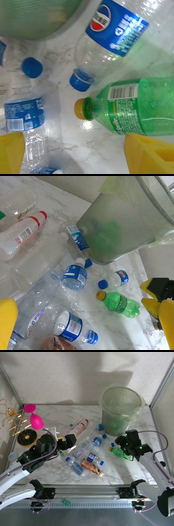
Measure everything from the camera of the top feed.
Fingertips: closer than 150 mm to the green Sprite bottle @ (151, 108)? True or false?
true

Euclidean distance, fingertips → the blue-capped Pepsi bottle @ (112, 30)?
The gap is 11.1 cm.

